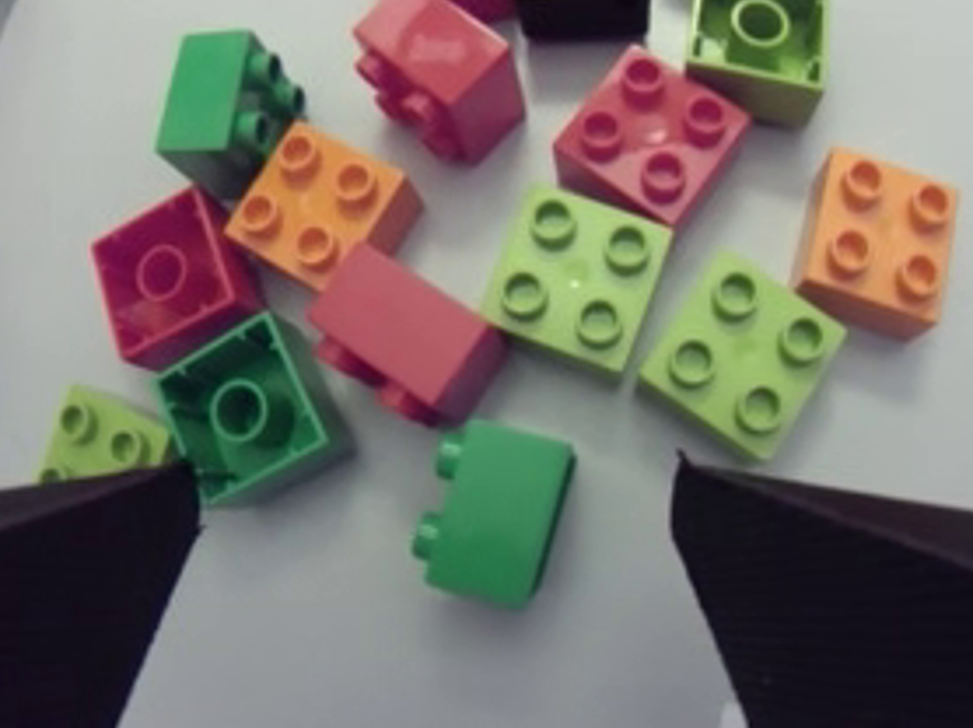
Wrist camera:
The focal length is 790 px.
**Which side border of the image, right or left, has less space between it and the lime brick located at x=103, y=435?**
Left.

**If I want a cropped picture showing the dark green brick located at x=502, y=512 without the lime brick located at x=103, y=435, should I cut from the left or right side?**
Left.

